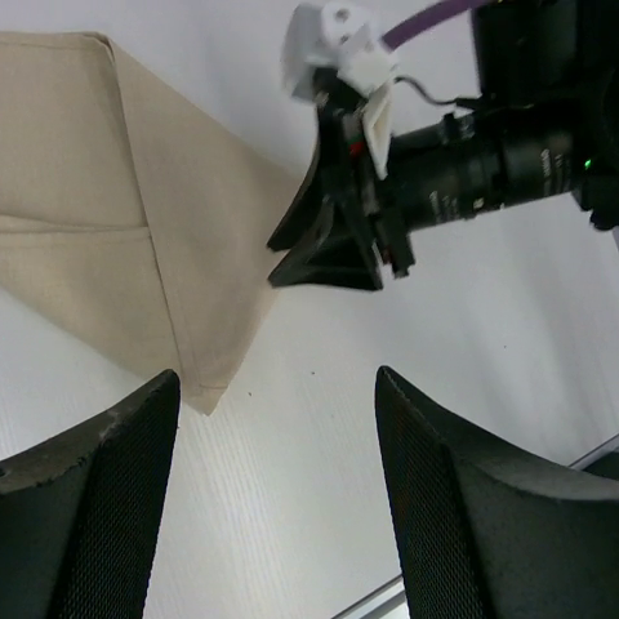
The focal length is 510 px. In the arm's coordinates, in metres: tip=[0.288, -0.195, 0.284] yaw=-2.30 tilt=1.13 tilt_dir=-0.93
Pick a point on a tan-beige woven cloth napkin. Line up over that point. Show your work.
Tan-beige woven cloth napkin: at (48, 160)
Spot straight below the gripper: (138, 402)
Error right in the picture ≈ -0.081 m
Error up in the picture ≈ 0.185 m
Picture right, in the arm's axes = (cos(yaw), sin(yaw)) = (cos(-2.30), sin(-2.30)) = (-0.666, -0.746)
Picture up, in the arm's axes = (-sin(yaw), cos(yaw)) = (0.746, -0.666)
Move = error right · picture right + error up · picture up = -0.081 · (-0.666, -0.746) + 0.185 · (0.746, -0.666) = (0.192, -0.063) m
Goal = tip + move = (0.288, -0.195) + (0.192, -0.063) = (0.480, -0.258) m
Length of the move = √(0.192² + (-0.063)²) = 0.202 m
Lined up to begin with (within 0.02 m)? 0.202 ≥ 0.02, so no
